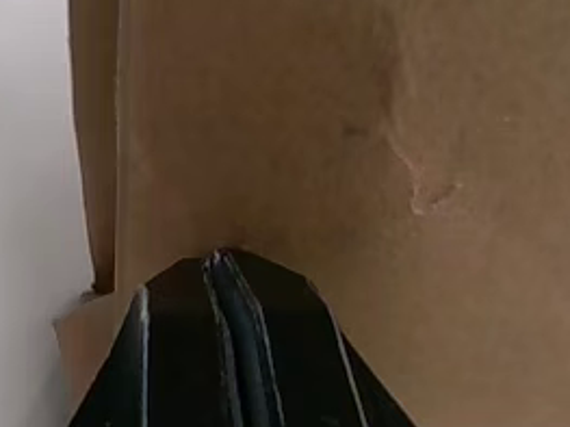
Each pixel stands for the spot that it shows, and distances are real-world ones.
From the point at (243, 187) to the point at (434, 304) it is 1.0 inches.
In camera coordinates, the point at (254, 404) has a depth of 2.6 inches.
Measured point to point, the point at (339, 421) and the point at (551, 107) are 1.5 inches apart.
